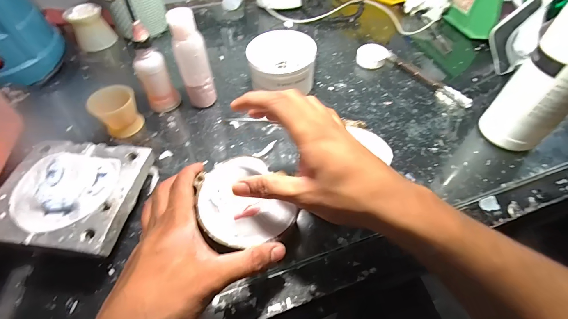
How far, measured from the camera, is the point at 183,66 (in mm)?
355

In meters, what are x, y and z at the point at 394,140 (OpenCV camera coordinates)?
(0.144, -0.024, 0.374)

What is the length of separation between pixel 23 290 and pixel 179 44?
310 mm

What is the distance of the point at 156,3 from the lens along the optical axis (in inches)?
19.60

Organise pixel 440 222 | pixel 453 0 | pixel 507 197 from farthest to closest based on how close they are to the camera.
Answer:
pixel 453 0 → pixel 507 197 → pixel 440 222

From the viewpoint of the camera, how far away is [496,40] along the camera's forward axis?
1.384ft

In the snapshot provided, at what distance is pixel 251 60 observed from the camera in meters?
0.38

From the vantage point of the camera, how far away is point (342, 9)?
0.56 m

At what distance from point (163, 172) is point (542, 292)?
35.8cm

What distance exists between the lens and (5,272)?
0.946ft

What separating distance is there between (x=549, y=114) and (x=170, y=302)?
41.1 cm

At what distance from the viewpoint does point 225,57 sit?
1.580 feet

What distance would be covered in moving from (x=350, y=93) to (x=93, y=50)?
446mm

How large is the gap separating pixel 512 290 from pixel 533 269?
22 millimetres

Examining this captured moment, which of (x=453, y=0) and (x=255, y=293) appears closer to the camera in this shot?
(x=255, y=293)

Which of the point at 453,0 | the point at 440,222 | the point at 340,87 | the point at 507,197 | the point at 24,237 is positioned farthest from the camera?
the point at 453,0

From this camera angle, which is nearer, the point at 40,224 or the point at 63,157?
the point at 40,224

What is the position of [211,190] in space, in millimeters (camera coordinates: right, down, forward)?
(-72, 31, 287)

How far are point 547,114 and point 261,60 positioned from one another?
33.5cm

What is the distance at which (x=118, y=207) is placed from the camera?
26.6cm

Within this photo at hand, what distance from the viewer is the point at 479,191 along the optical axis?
0.33m

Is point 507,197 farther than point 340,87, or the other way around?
point 340,87

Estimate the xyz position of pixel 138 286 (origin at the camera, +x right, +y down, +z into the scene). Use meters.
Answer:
(-0.101, 0.088, 0.198)
